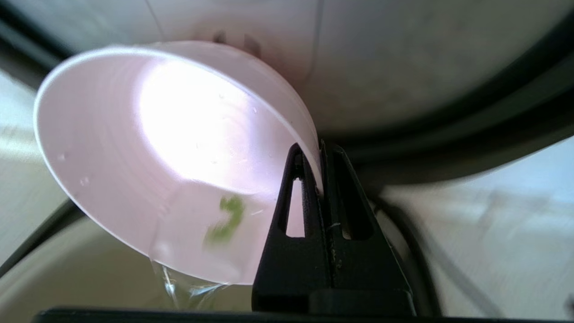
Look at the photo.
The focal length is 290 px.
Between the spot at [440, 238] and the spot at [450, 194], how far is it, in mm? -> They're about 61 millimetres apart.
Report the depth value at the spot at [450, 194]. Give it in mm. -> 391 millimetres or so.
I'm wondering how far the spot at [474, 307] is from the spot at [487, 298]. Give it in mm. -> Approximately 23 millimetres.
